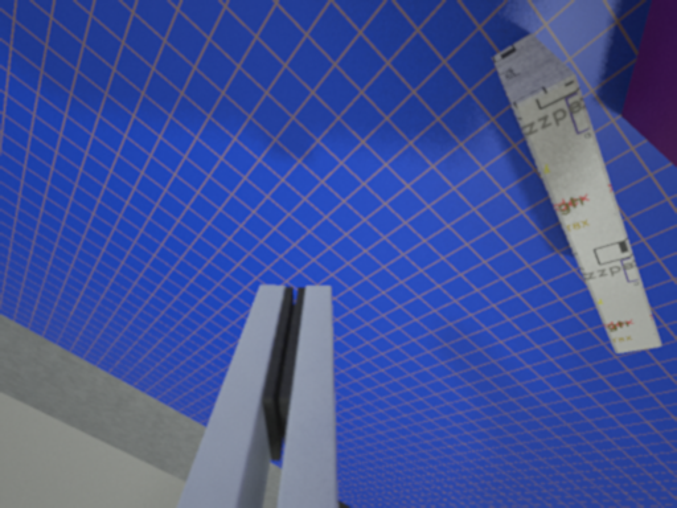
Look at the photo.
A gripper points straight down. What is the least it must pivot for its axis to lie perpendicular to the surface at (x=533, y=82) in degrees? 90
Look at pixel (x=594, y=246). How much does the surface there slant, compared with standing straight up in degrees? 90
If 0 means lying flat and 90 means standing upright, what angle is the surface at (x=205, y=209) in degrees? 0
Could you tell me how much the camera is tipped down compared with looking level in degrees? 48
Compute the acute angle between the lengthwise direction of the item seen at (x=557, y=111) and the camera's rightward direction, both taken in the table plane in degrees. 54
